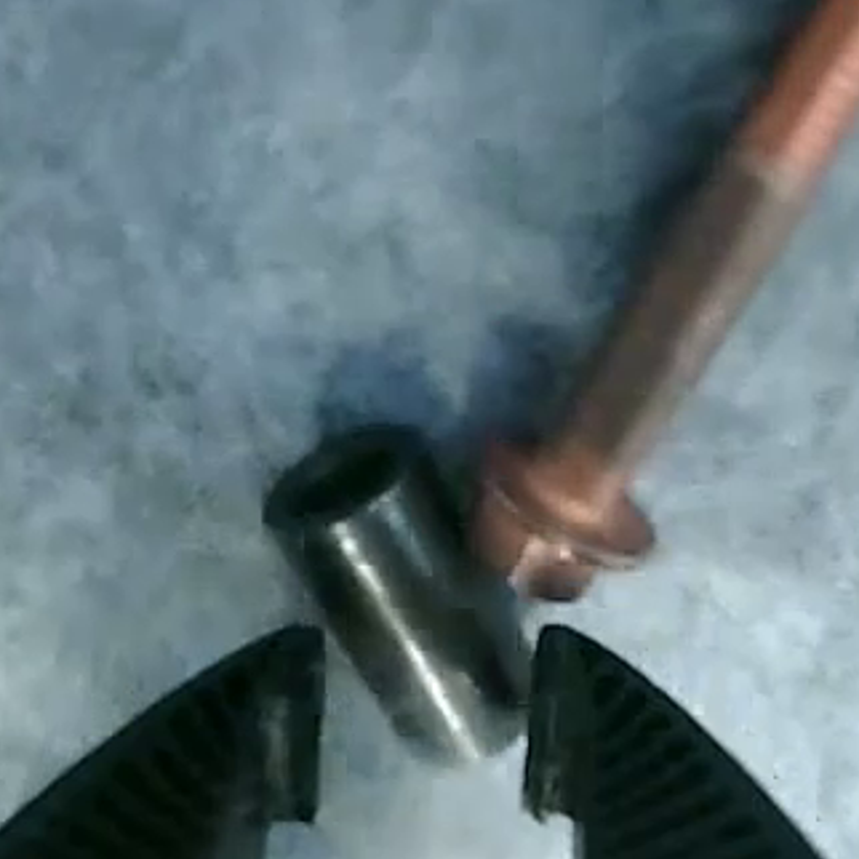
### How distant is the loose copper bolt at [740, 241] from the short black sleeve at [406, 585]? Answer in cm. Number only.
4.5

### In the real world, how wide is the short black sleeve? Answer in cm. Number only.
1.7

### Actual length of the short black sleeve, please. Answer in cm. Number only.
3.8

